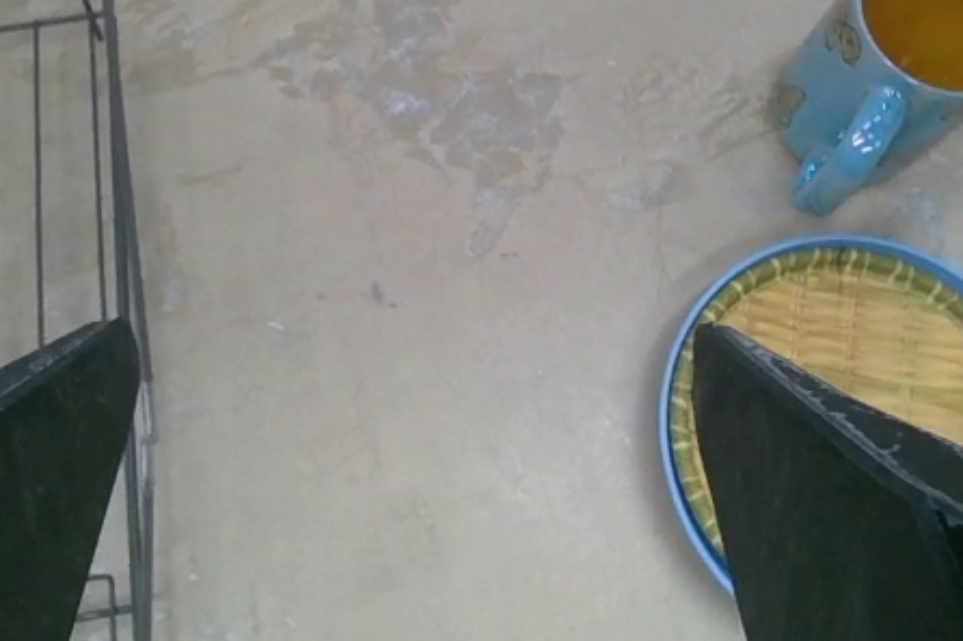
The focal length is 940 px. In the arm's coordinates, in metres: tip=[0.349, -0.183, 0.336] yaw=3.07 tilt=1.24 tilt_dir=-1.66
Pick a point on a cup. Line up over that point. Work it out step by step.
Cup: at (847, 108)
Going straight down, the gripper lands at: (416, 499)
Gap right in the image ≈ 0.203 m
Gap up in the image ≈ 0.172 m
Image right, in the arm's axes = (cos(yaw), sin(yaw)) = (cos(3.07), sin(3.07)) = (-0.997, 0.072)
Image up, in the arm's axes = (-sin(yaw), cos(yaw)) = (-0.072, -0.997)
Move = gap right × image right + gap up × image up = 0.203 × (-0.997, 0.072) + 0.172 × (-0.072, -0.997) = (-0.215, -0.157) m
Goal = tip + move = (0.349, -0.183) + (-0.215, -0.157) = (0.134, -0.340) m
Length of the move = √((-0.215)² + (-0.157)²) = 0.266 m
Lined up already (within 0.02 m)? 0.266 ≥ 0.02, so no
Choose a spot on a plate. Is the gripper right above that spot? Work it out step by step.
Plate: at (866, 311)
Going straight down, the gripper lands at: (416, 499)
Gap right in the image ≈ 0.224 m
Gap up in the image ≈ 0.088 m
Image right, in the arm's axes = (cos(yaw), sin(yaw)) = (cos(3.07), sin(3.07)) = (-0.997, 0.072)
Image up, in the arm's axes = (-sin(yaw), cos(yaw)) = (-0.072, -0.997)
Move = gap right × image right + gap up × image up = 0.224 × (-0.997, 0.072) + 0.088 × (-0.072, -0.997) = (-0.230, -0.072) m
Goal = tip + move = (0.349, -0.183) + (-0.230, -0.072) = (0.119, -0.255) m
Length of the move = √((-0.230)² + (-0.072)²) = 0.241 m
Lined up (within 0.02 m)? 0.241 ≥ 0.02, so no
